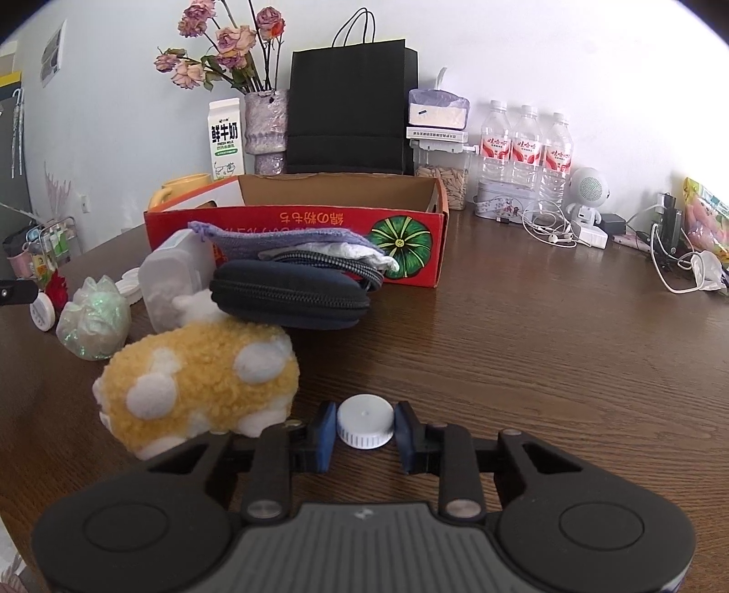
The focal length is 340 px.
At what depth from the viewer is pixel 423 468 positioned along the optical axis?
0.097 meters

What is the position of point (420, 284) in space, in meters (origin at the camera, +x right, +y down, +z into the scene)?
(0.050, -0.041, 0.305)

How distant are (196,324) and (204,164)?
94.1 cm

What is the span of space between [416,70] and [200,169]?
0.687 metres

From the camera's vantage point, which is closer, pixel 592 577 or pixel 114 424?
pixel 592 577

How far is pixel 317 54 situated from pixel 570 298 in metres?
0.635

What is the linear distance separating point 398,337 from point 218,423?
14.1 centimetres

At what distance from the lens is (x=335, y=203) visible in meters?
0.492

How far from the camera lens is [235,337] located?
13.9 cm

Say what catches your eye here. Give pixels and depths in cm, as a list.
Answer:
- crumpled plastic bag (94, 319): 18.6 cm
- small white bottle cap (364, 418): 13.9 cm
- purple cloth (274, 236): 21.2 cm
- brown table (524, 365): 21.5 cm
- dark zip case (291, 297): 13.0 cm

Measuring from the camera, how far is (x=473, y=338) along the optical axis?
0.791 feet

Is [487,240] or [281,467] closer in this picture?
[281,467]

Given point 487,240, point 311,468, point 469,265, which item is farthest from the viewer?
point 487,240

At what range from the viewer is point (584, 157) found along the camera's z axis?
20.17 inches

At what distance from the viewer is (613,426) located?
0.164 m

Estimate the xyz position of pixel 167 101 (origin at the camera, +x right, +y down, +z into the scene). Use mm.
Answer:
(-628, -725, 759)

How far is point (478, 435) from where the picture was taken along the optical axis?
16.7 centimetres

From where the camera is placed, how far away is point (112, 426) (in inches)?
4.52
